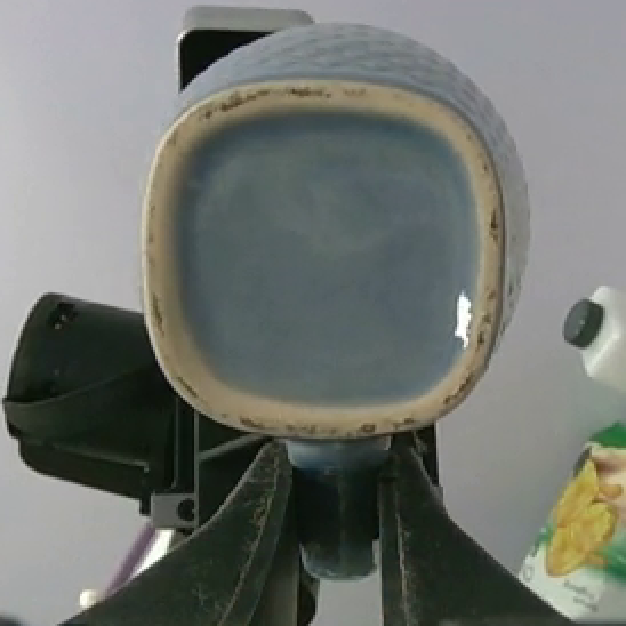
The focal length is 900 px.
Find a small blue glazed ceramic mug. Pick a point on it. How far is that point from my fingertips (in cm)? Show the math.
Where the fingertips would meet: pixel (344, 464), depth ≈ 14.9 cm
Small blue glazed ceramic mug: pixel (336, 215), depth ≈ 10.5 cm
Forward = object depth − fingertip depth = 10.5 − 14.9 = -4.4 cm
Right of the fingertips ≈ 0.1 cm
Down from the fingertips ≈ -3.5 cm
Straight-line distance = √(forward² + right² + down²) = √((-4.4)² + 0.1² + (-3.5)²) = 5.6 cm
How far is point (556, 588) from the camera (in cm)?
73.9
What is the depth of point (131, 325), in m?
0.318
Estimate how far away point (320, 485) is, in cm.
12.7
